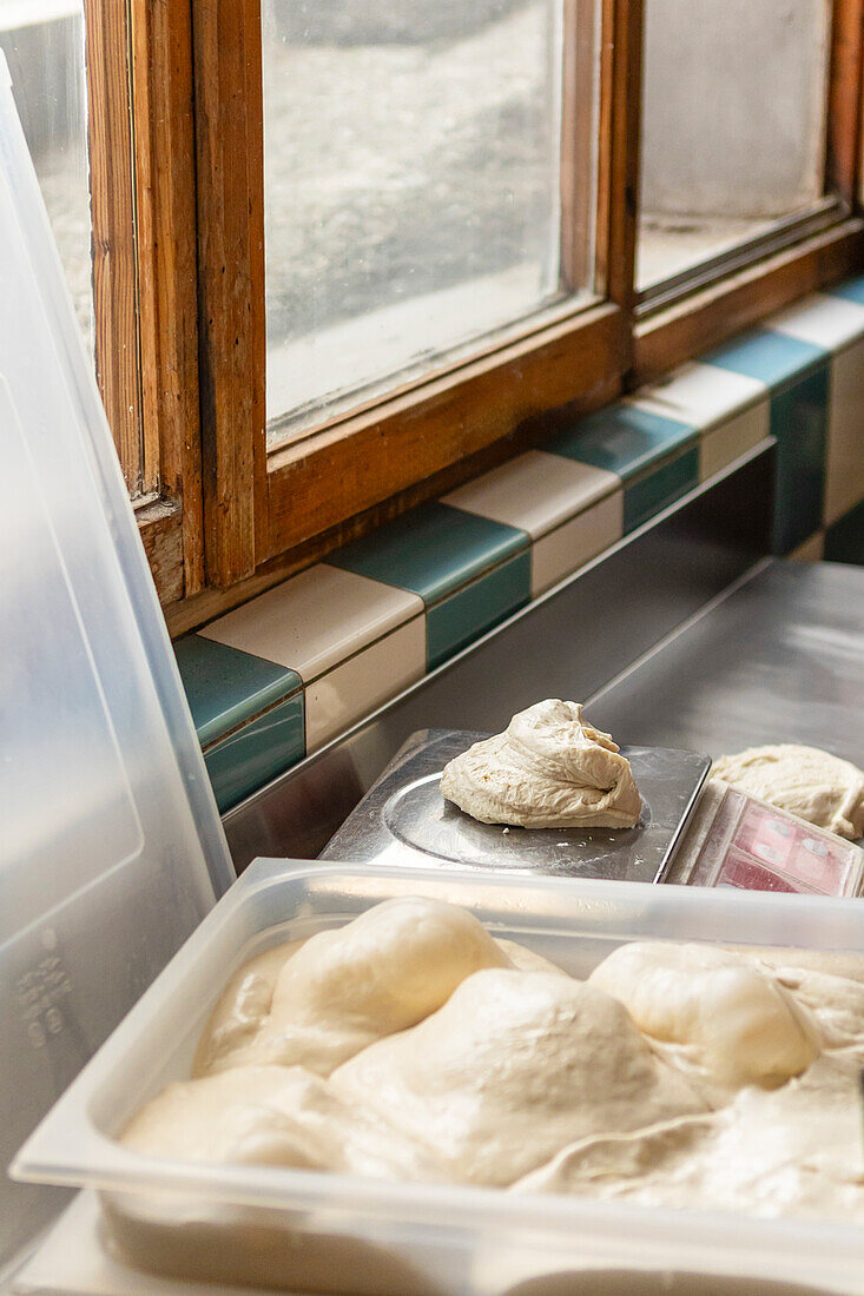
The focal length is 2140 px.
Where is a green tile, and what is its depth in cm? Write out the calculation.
Pixel: (430, 551)
Edges: (330, 561), (527, 539)
Span in the image = √((527 − 330)² + (561 − 539)²) = 198 px
Actual span ≈ 16.8 cm
Distance from the camera = focal length × actual span ÷ span in the image = 2140 × 16.8 ÷ 198 = 181.6 cm
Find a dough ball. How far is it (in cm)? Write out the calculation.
Pixel: (515, 1073)
Edges: (334, 1086), (671, 1068)
Span in the image = √((671 − 334)² + (1086 − 1068)²) = 337 px
Actual span ≈ 17.0 cm
Distance from the camera = focal length × actual span ÷ span in the image = 2140 × 17.0 ÷ 337 = 108.0 cm
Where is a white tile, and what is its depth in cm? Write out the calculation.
Pixel: (315, 620)
Edges: (198, 633), (422, 599)
Span in the image = √((422 − 198)² + (633 − 599)²) = 227 px
Actual span ≈ 17.6 cm
Distance from the camera = focal length × actual span ÷ span in the image = 2140 × 17.6 ÷ 227 = 165.9 cm
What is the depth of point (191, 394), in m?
1.564
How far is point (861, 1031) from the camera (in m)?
1.131
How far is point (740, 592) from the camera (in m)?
2.301
